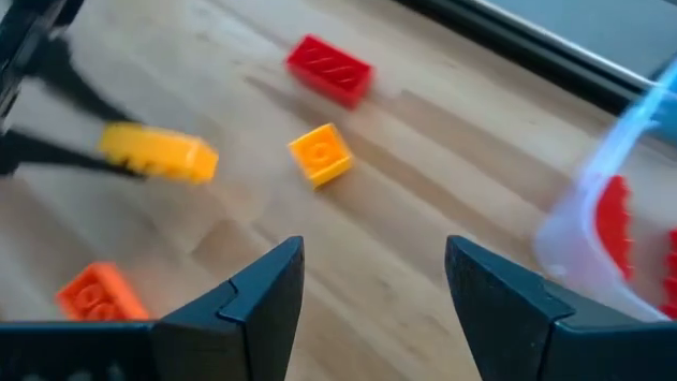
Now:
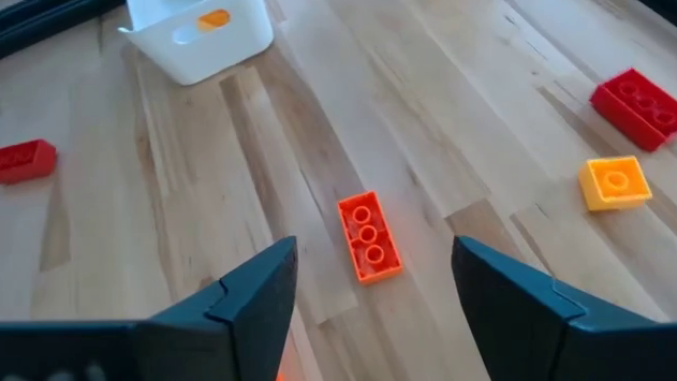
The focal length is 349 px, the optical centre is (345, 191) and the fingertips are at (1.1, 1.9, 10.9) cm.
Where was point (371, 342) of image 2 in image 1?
out of view
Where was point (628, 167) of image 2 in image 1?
[325, 136]
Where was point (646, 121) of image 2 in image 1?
[331, 84]
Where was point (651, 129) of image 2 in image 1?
[338, 89]
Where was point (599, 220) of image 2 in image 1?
[327, 194]
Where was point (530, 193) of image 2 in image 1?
[264, 193]
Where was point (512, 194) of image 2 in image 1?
[248, 201]
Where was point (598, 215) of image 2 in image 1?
[324, 190]
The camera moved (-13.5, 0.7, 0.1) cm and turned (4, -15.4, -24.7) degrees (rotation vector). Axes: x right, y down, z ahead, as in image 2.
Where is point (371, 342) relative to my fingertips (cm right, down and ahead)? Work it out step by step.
Match in image 1: out of view, so can't triangulate
Depth by eye ≈ 24.3 cm
Right of the camera = (x − centre x) × depth ÷ focal length = (371 − 345) × 24.3 ÷ 349 = 1.8 cm
Down from the camera = (y − centre y) × depth ÷ focal length = (342 − 191) × 24.3 ÷ 349 = 10.5 cm
Offset = (right, down, depth) − fingertips = (1.8, 10.5, 24.3) − (1.1, 1.9, 10.9) = (0.7, 8.6, 13.4) cm
Between the fingers? no
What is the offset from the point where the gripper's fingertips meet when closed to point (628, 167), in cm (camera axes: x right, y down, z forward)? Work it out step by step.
Match in image 1: (325, 136)
Lens distortion: small
Corrected for the turn = (325, 136) rotated by (-4, 15.4, 24.7) degrees = (437, 176)
Parallax in x = 437 − 628 = -191 px
Pixels from centre = 437 − 345 = 92 px
Depth = (focal length × move right − pixels from centre × move ahead) ÷ parallax = (349 × (-13.5) − 92 × 0.1) ÷ (-191) = (-4711.5 − 9.2) ÷ (-191) = -4720.7 ÷ (-191) = 24.7 cm
Right of the camera ≈ 20.2 cm
Down from the camera ≈ -1.7 cm
Offset = (right, down, depth) − fingertips = (20.2, -1.7, 24.7) − (1.1, 1.9, 10.9) = (19.1, -3.6, 13.8) cm
Between the fingers? no
